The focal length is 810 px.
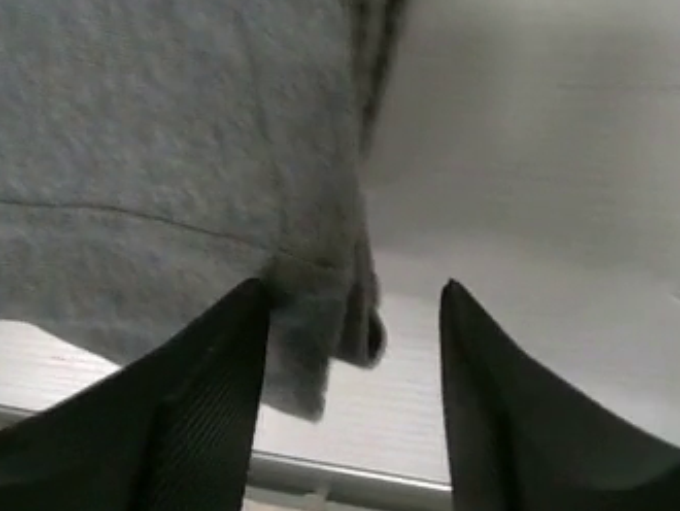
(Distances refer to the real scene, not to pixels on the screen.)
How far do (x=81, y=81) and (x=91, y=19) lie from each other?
1.5cm

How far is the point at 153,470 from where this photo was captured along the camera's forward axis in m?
0.078

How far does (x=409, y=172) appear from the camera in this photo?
194 mm

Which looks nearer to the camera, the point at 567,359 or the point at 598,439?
the point at 598,439

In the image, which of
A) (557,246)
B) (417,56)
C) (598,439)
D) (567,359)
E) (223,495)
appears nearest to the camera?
(598,439)

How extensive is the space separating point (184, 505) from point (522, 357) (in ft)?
0.149

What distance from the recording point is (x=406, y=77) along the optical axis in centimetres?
17.6

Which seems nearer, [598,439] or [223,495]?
[598,439]

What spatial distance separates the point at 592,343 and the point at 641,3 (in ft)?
0.319

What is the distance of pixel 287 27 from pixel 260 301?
53 mm

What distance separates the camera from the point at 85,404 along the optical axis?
9.1cm

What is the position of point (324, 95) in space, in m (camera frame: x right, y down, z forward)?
(-0.003, -0.031, 0.156)

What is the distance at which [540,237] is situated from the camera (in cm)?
19.5

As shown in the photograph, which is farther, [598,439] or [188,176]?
[188,176]

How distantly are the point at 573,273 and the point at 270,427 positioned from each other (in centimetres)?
13.2

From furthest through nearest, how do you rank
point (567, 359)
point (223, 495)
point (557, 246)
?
point (567, 359)
point (557, 246)
point (223, 495)

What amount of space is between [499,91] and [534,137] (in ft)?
0.045

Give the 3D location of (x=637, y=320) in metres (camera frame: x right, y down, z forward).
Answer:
(0.077, 0.017, 0.204)

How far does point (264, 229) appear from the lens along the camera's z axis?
0.566ft

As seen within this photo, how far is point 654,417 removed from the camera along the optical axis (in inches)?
8.91

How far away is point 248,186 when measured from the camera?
0.171 m

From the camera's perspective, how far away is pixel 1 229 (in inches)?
8.08

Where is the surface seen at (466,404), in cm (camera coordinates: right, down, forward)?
(1.5, 1.8, 9.8)
